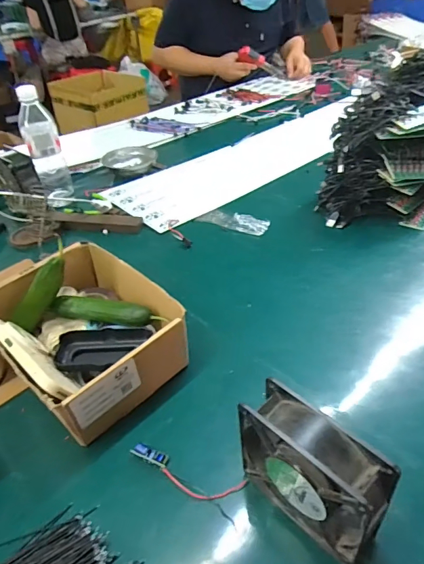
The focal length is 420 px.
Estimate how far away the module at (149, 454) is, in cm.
43.3
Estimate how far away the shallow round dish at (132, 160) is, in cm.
98.4
